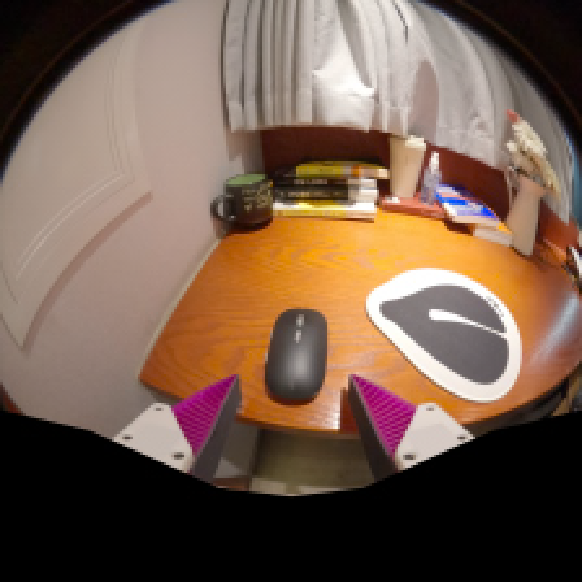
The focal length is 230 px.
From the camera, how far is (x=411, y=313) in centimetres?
25.9

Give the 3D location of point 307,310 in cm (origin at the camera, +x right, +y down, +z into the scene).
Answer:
(1.8, 2.2, 25.2)

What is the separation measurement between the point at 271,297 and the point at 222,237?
0.200m

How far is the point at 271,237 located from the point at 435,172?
0.400 m

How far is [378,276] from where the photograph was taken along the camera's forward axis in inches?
12.38

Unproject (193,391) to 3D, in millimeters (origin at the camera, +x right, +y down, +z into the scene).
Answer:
(-105, 108, 210)

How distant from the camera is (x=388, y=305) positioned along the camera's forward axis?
272 mm

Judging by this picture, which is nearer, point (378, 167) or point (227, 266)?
point (227, 266)

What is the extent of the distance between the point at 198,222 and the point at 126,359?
242 mm

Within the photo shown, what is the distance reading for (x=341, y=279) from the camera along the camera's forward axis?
31.6 centimetres

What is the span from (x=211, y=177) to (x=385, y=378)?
406 mm

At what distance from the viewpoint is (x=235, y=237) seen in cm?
42.1

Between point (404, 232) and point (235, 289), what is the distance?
332 millimetres

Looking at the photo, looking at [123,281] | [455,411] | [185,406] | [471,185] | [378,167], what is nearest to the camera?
[185,406]

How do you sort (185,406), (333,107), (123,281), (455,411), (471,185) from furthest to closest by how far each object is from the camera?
(471,185), (333,107), (123,281), (455,411), (185,406)

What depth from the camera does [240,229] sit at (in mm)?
440

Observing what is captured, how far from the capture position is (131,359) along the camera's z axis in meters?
0.214

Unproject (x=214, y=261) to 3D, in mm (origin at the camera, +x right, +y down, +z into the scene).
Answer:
(-132, -50, 372)

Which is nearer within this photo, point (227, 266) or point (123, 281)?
point (123, 281)

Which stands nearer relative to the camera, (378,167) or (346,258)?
(346,258)

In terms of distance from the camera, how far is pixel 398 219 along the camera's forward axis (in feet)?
1.440

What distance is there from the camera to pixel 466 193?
0.448m

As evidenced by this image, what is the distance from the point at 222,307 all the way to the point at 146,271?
113 millimetres
